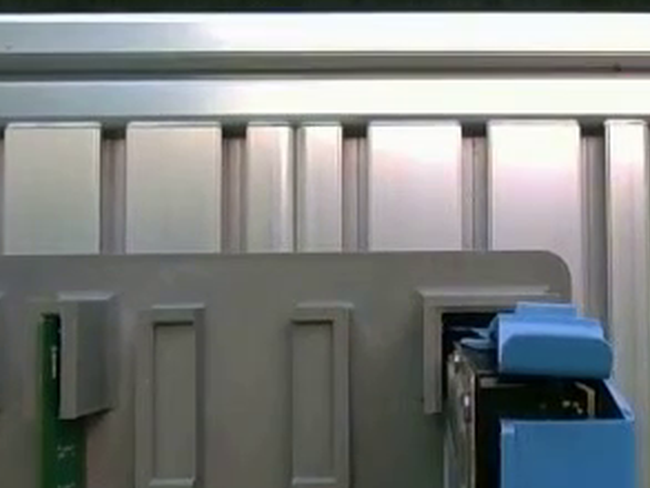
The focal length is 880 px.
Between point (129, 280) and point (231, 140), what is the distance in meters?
0.056

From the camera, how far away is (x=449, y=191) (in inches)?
11.25

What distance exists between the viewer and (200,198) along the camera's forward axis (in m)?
0.296

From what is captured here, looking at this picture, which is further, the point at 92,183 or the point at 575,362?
the point at 92,183

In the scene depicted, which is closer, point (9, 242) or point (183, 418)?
point (183, 418)

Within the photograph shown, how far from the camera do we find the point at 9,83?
12.11 inches

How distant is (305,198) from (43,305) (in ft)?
0.275

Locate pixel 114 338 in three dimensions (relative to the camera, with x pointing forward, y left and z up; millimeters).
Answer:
(284, 63, -29)

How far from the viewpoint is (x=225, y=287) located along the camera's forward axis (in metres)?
0.284

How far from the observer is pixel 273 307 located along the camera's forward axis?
282 mm

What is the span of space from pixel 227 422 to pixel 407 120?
0.112m

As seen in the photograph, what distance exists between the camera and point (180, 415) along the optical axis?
279mm

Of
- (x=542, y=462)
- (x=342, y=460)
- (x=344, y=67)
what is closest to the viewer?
(x=542, y=462)

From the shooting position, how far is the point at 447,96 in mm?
289

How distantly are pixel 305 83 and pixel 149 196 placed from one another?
62 millimetres

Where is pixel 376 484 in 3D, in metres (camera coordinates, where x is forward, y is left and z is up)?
(0.275, -0.016, -0.075)

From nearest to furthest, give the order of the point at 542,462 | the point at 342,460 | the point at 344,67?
1. the point at 542,462
2. the point at 342,460
3. the point at 344,67

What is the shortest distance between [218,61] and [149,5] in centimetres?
90.9

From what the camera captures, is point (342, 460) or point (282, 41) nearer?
point (342, 460)

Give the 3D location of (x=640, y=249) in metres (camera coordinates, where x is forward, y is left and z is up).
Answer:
(0.278, -0.104, -0.002)

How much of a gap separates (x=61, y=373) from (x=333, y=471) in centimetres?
8.5

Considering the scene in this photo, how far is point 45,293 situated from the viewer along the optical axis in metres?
0.291

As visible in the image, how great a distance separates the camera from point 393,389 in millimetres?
276
